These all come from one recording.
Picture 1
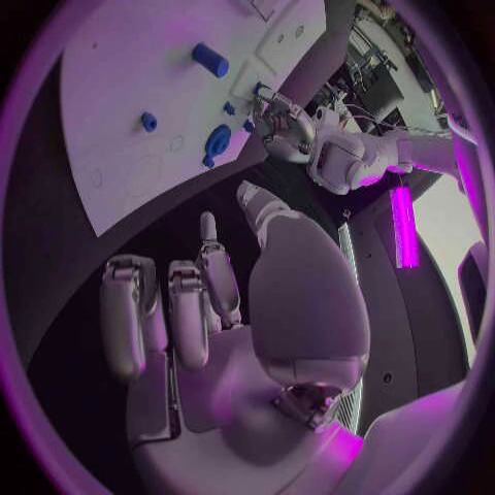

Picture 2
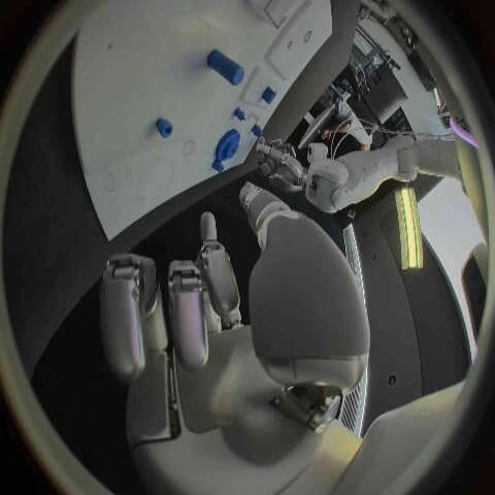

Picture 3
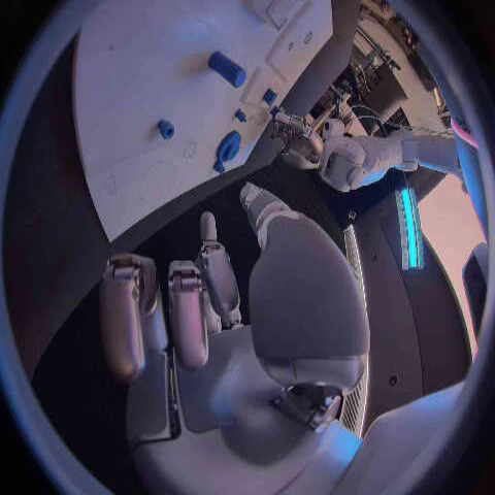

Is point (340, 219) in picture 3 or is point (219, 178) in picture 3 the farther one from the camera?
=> point (340, 219) in picture 3
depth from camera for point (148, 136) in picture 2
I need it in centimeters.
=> 10.0 cm
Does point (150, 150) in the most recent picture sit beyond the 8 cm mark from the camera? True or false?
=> true
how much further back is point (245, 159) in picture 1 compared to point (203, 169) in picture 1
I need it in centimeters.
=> 20.2 cm
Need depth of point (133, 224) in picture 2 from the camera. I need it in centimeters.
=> 19.3 cm
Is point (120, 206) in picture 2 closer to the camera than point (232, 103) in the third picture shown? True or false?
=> true
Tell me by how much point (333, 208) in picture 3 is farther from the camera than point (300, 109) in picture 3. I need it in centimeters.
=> 184.1 cm
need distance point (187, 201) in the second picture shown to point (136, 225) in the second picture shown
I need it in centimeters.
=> 13.6 cm
